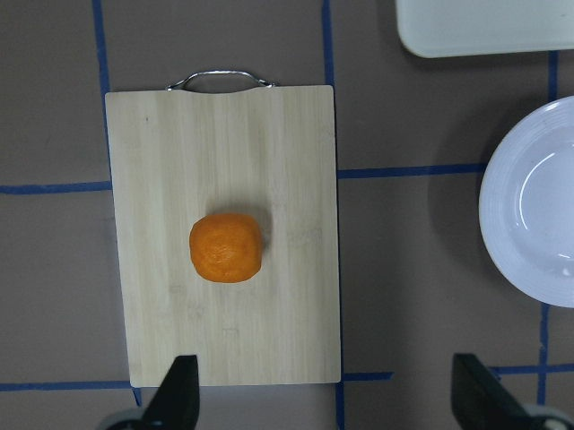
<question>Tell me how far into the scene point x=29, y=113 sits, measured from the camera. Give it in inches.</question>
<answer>17.9 in</answer>
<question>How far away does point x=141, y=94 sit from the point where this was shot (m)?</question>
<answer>0.443 m</answer>
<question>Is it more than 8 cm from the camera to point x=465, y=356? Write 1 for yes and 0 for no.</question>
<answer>1</answer>
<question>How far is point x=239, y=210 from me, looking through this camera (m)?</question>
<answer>0.456 m</answer>
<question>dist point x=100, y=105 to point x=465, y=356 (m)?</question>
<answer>0.442 m</answer>
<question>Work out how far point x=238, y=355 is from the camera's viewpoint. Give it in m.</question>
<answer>0.476 m</answer>
